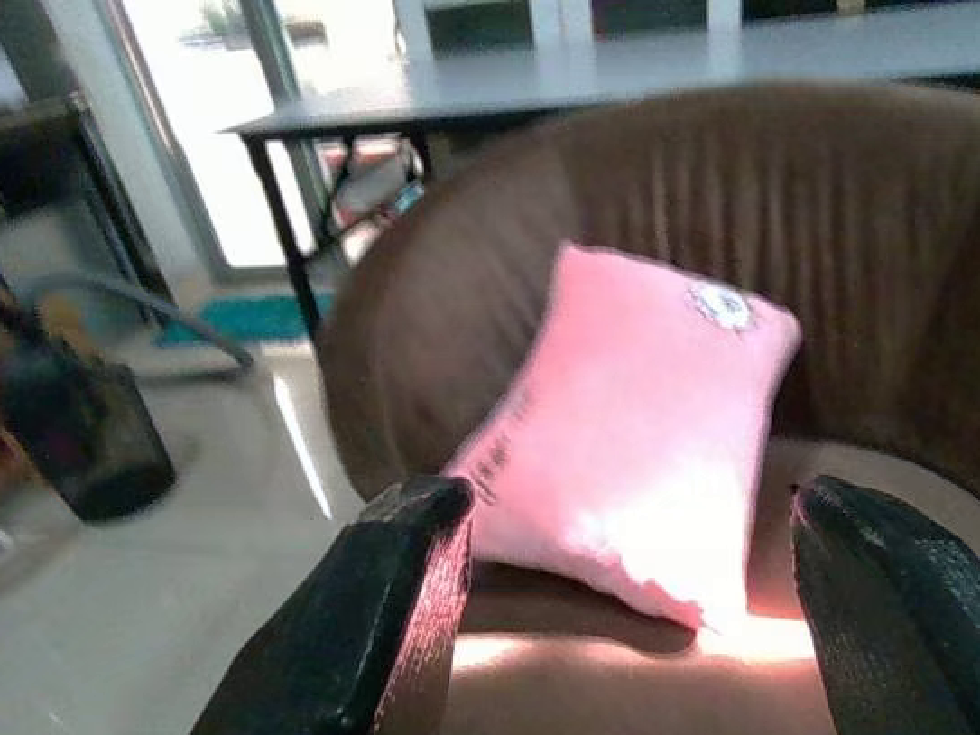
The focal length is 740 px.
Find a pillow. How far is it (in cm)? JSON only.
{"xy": [627, 428], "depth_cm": 61.8}
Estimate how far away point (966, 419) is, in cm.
73.6
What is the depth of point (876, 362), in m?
0.791
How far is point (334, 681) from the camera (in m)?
0.060
